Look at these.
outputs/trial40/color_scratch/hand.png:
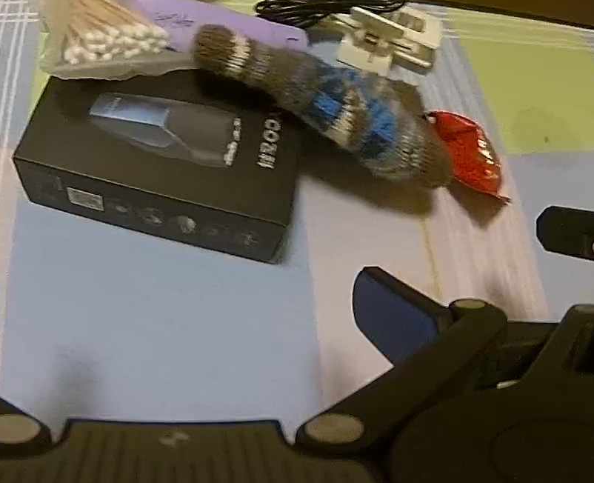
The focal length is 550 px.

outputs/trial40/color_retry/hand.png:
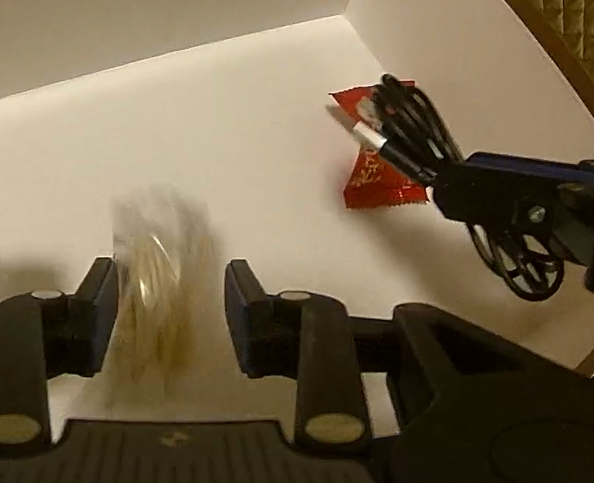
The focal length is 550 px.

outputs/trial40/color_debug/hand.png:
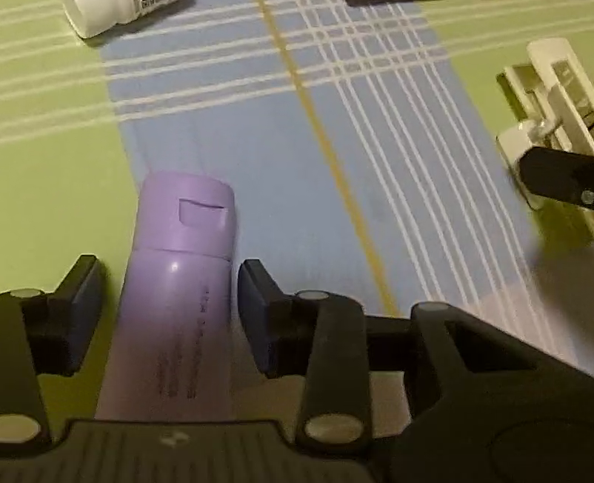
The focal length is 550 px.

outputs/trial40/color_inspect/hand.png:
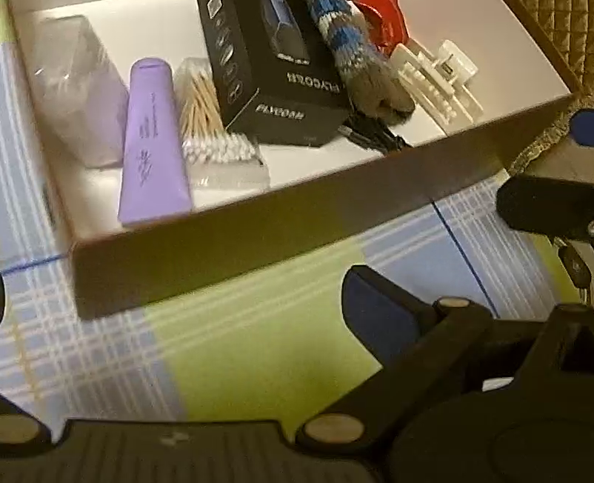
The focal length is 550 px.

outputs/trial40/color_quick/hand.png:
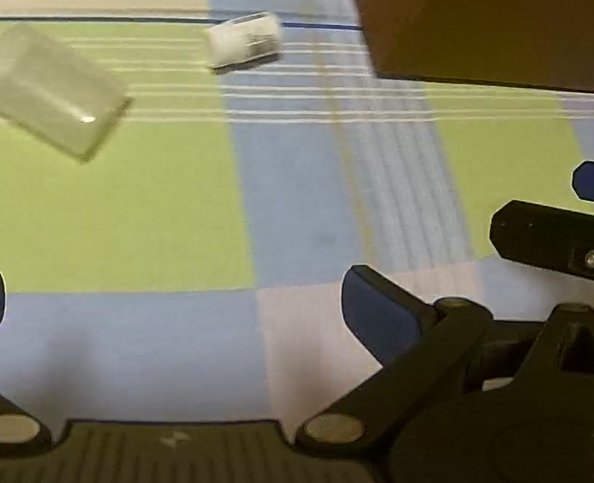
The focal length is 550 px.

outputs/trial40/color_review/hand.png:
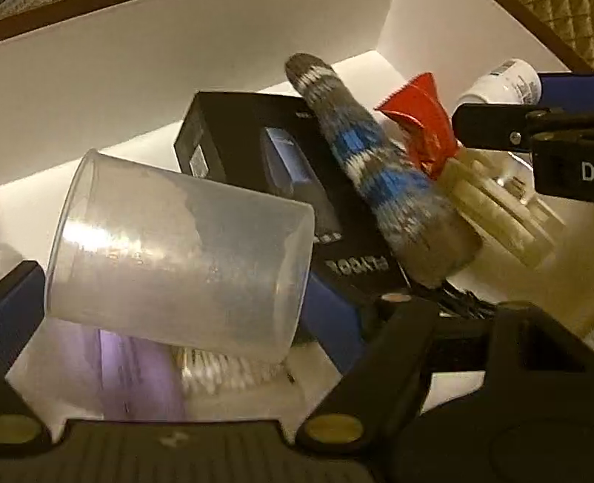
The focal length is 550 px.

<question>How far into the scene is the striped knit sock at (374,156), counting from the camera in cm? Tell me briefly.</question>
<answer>Estimated at 27.0 centimetres.</answer>
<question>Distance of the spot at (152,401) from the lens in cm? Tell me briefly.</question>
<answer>The depth is 23.0 centimetres.</answer>
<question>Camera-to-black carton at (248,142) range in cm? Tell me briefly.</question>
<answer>I'd say 27.1 centimetres.</answer>
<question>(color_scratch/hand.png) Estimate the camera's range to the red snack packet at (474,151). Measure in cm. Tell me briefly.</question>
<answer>Approximately 29.5 centimetres.</answer>
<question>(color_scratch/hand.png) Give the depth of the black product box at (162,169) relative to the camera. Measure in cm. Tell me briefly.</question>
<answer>23.2 centimetres, roughly.</answer>
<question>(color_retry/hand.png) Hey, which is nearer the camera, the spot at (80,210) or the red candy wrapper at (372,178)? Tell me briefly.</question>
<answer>The spot at (80,210) is closer to the camera.</answer>
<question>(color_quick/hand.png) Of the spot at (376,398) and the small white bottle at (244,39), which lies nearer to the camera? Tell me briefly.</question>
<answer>The spot at (376,398), it seems.</answer>
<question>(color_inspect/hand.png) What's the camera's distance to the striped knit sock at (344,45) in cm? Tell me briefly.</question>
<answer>Maybe 35.1 centimetres.</answer>
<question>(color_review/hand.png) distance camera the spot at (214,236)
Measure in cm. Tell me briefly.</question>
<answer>Estimated at 15.0 centimetres.</answer>
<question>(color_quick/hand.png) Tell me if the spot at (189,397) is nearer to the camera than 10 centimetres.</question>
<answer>no</answer>
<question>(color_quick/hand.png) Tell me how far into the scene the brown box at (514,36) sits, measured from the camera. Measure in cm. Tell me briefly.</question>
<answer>33.7 centimetres from the camera.</answer>
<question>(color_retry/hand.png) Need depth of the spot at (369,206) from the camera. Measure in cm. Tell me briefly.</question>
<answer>It's 30.0 centimetres away.</answer>
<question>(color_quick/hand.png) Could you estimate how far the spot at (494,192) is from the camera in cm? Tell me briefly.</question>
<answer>The depth is 36.4 centimetres.</answer>
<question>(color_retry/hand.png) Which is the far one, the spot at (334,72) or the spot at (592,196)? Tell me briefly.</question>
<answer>The spot at (334,72) is deeper.</answer>
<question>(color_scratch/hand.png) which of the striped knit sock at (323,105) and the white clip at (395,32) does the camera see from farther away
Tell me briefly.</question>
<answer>The white clip is more distant.</answer>
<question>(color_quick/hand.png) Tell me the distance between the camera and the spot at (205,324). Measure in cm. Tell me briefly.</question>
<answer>Estimated at 27.2 centimetres.</answer>
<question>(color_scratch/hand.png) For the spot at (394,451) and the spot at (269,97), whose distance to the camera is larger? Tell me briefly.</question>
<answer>It's the spot at (269,97).</answer>
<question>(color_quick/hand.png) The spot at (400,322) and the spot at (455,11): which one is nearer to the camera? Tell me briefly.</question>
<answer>The spot at (400,322) is nearer the lens.</answer>
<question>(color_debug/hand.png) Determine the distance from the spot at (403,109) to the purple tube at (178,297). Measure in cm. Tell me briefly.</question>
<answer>12.4 centimetres or so.</answer>
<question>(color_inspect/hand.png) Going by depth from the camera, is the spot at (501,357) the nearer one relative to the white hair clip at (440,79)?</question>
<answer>yes</answer>
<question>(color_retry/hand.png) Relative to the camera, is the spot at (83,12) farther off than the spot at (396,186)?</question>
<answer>no</answer>
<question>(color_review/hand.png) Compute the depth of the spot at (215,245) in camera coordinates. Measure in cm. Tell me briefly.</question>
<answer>The depth is 14.9 centimetres.</answer>
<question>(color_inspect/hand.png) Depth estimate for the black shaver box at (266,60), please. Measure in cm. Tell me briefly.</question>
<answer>About 33.2 centimetres.</answer>
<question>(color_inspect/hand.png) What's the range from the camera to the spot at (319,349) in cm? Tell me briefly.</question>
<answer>Maybe 33.8 centimetres.</answer>
